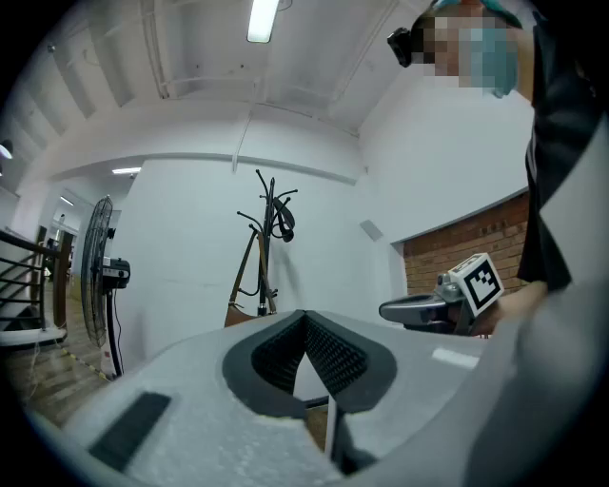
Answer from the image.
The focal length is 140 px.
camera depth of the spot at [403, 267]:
1.159 metres
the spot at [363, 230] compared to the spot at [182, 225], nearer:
the spot at [182, 225]
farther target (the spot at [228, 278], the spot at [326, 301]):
the spot at [326, 301]
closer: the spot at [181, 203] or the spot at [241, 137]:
the spot at [181, 203]
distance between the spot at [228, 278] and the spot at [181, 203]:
0.752 metres
